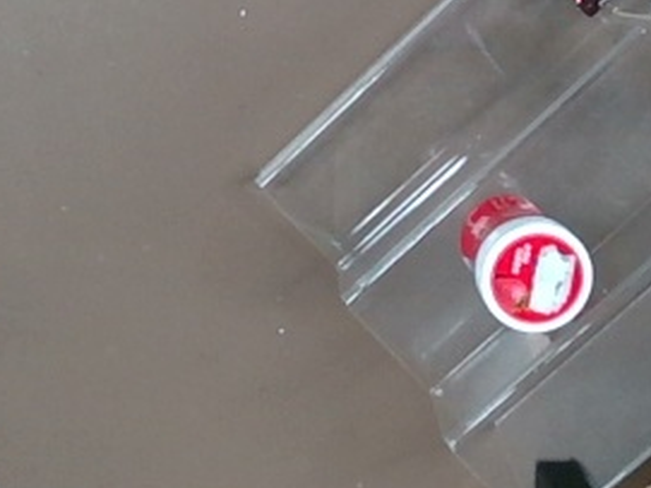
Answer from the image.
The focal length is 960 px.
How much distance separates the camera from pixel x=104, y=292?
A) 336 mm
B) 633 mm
B
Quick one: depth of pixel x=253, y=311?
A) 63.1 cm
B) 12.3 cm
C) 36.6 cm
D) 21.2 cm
A
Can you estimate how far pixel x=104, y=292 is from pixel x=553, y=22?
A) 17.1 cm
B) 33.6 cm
B
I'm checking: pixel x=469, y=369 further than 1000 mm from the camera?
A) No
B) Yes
A
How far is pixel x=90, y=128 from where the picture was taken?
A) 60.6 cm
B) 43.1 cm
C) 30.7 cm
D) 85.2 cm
A
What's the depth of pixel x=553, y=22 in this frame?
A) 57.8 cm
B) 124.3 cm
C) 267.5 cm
A
